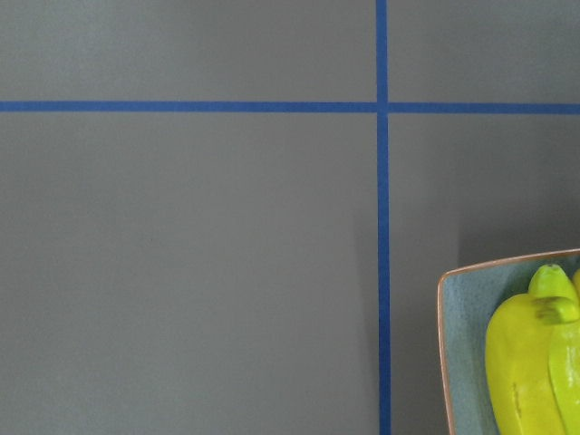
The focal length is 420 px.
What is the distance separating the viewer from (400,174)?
383 millimetres

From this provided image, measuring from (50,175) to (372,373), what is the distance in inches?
13.52

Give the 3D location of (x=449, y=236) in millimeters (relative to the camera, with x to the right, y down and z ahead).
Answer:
(144, 16, 378)

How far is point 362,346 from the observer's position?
0.374 metres

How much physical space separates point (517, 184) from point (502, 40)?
0.135m

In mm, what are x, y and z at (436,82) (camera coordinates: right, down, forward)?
(135, -127, 387)

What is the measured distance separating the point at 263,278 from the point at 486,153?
23.2cm

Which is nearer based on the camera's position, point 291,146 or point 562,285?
point 562,285

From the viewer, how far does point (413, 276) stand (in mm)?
377

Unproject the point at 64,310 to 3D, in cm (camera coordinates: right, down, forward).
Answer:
(-20.3, 8.2, 37.9)

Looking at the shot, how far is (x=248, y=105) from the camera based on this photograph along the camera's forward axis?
388 millimetres

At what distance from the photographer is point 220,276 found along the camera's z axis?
37.9cm

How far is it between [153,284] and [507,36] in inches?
15.63

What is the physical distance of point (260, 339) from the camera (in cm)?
37.6

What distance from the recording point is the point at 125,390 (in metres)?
0.374

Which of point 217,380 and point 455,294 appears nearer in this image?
point 455,294

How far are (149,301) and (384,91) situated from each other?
288mm

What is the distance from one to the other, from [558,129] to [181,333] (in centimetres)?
39.0

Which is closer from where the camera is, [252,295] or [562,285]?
[562,285]

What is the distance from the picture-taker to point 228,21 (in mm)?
393

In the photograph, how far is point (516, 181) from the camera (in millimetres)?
381
